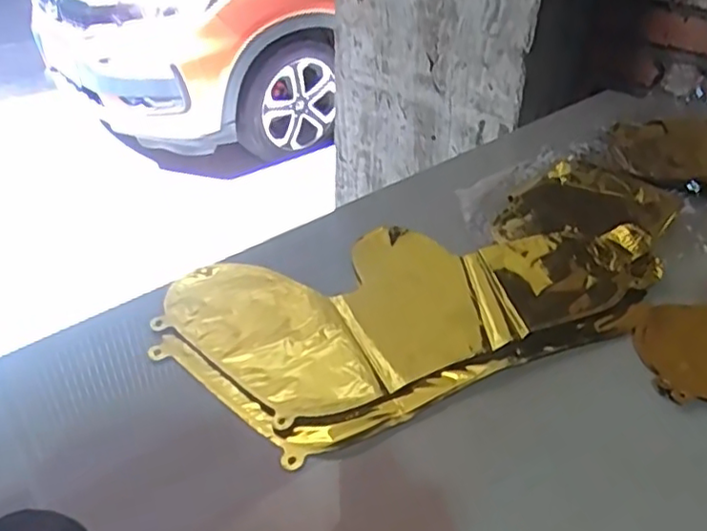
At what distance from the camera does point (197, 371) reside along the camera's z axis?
0.519 m

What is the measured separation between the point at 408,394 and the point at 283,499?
0.398 feet

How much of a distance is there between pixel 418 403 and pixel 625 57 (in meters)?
1.026

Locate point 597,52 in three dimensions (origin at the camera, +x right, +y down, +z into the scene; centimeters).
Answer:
(45.2, -39.4, 121.0)

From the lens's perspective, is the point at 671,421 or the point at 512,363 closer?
the point at 671,421

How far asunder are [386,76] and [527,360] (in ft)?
3.380

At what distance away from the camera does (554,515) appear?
420 millimetres

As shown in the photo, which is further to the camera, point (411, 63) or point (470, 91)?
point (411, 63)

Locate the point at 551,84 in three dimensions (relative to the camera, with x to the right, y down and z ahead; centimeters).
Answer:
(35.4, -32.2, 116.7)

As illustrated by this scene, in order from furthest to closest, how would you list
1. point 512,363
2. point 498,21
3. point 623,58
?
point 623,58 → point 498,21 → point 512,363

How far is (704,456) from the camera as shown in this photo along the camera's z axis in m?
0.464

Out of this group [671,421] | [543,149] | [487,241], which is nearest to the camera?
[671,421]

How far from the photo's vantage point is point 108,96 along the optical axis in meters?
2.642

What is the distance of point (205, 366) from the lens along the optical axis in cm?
52.1

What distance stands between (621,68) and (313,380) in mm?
1052

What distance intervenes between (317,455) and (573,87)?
0.989 meters

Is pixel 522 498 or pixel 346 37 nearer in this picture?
pixel 522 498

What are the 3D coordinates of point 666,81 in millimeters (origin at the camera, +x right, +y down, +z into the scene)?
(455, -267, 951)

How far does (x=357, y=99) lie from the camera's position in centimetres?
150.6

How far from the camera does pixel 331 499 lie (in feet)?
1.452

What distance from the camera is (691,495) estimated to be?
446 millimetres

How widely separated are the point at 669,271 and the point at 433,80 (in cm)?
78.5

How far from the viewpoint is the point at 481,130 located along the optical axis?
1.209m
